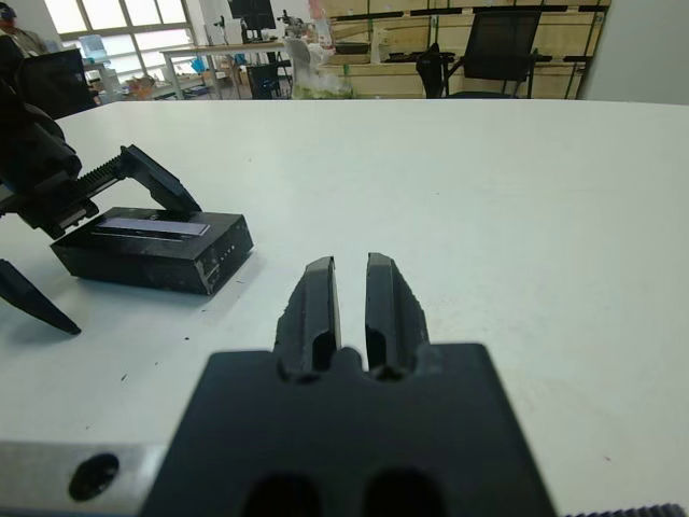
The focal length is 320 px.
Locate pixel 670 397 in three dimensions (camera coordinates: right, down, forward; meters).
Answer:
(0.127, 0.049, 0.125)

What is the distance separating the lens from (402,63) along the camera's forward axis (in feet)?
7.089

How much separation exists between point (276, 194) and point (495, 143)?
10.64 inches

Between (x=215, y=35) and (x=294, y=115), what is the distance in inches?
153.77

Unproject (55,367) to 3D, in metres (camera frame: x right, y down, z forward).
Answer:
(-0.149, 0.045, 0.155)

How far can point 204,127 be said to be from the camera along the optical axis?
1.733 feet

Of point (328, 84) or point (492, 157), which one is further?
point (328, 84)

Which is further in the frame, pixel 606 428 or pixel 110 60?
pixel 110 60

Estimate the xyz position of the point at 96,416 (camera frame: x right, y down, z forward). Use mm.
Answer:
(-110, 59, 133)

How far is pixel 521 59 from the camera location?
1.820 metres

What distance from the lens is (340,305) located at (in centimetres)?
18.1

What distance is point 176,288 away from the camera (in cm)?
19.6

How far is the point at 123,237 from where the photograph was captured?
0.667 ft

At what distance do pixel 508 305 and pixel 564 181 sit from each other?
0.639 ft

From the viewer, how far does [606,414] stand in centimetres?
12.2

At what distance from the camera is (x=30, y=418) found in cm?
13.2

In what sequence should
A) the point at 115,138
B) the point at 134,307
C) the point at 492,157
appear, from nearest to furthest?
the point at 134,307 → the point at 492,157 → the point at 115,138

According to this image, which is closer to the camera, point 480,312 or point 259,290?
point 480,312

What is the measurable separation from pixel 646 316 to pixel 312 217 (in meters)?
0.225

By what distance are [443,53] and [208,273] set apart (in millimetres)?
2211

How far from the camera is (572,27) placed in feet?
6.255

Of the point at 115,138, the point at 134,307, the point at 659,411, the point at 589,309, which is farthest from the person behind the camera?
the point at 115,138

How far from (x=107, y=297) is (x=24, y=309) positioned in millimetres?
41
